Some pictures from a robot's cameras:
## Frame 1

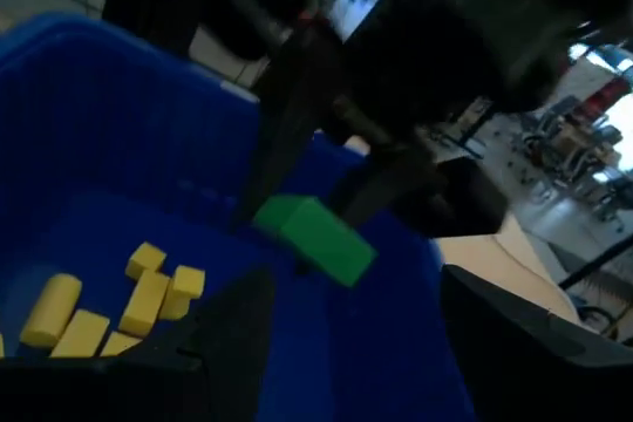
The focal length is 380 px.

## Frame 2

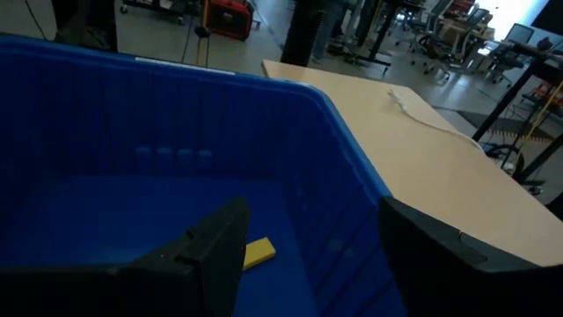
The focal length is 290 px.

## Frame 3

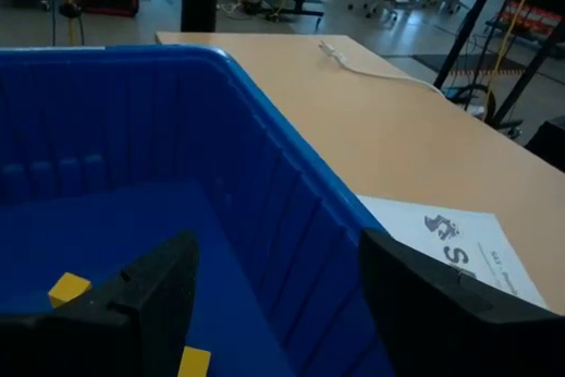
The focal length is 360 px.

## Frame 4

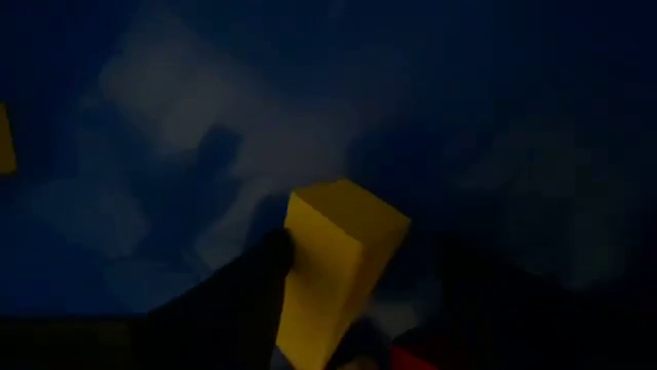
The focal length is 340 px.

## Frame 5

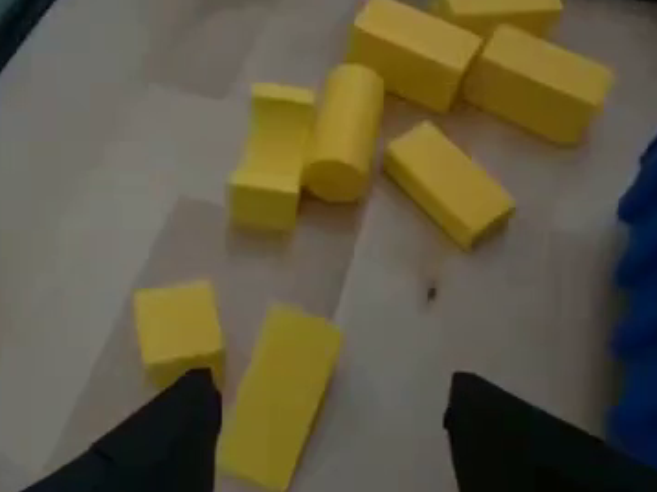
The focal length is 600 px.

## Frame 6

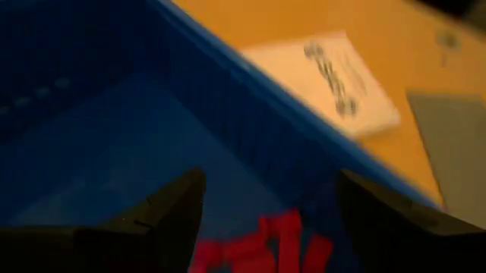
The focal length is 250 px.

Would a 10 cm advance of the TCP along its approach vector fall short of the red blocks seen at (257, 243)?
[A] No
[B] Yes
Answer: B
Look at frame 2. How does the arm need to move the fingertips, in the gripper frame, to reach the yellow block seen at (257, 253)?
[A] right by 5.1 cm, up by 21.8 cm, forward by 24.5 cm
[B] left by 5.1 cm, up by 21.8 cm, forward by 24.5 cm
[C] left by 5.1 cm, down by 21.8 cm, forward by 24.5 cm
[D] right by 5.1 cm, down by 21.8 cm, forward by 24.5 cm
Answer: C
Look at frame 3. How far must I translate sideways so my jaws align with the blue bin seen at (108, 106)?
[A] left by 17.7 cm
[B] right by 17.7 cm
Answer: A
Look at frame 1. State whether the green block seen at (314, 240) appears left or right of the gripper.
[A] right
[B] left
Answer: B
